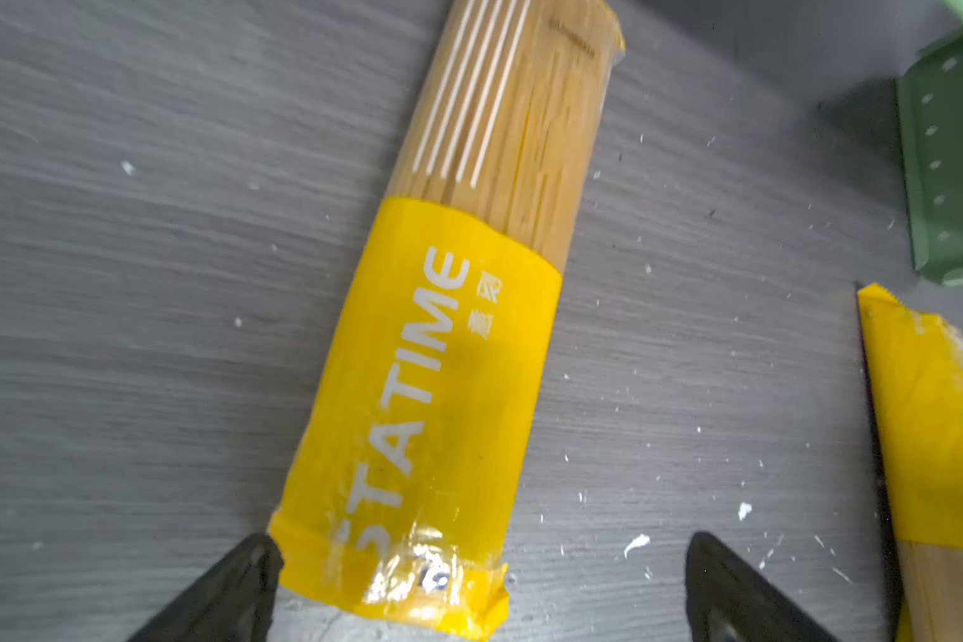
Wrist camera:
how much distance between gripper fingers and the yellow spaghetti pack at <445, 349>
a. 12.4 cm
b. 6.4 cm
b
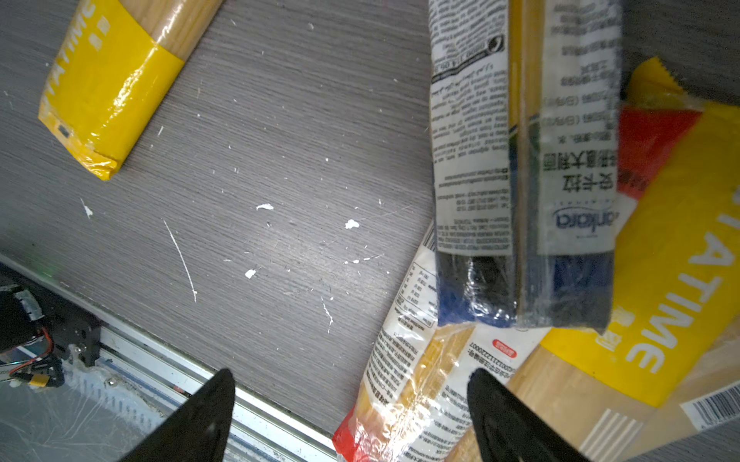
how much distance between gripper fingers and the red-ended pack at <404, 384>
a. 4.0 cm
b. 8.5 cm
b
